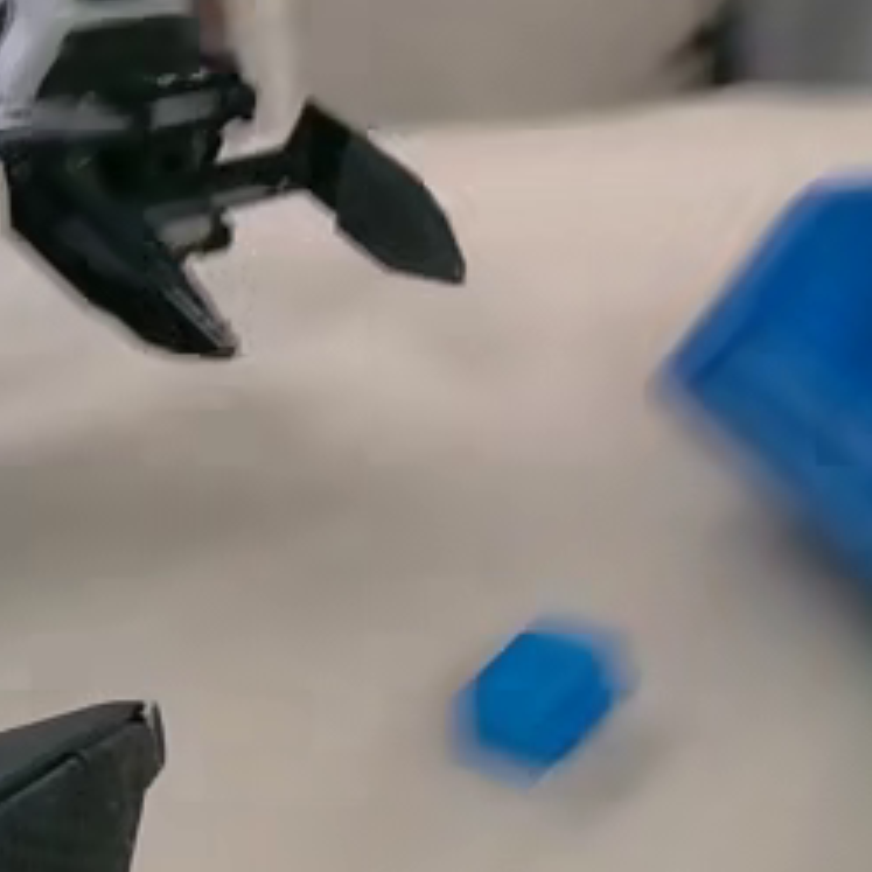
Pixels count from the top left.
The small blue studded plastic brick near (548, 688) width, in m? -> I'd say 0.025 m.
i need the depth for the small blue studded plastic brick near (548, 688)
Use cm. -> Approximately 27.7 cm.
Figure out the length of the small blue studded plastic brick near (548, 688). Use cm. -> I make the small blue studded plastic brick near (548, 688) about 3.6 cm.
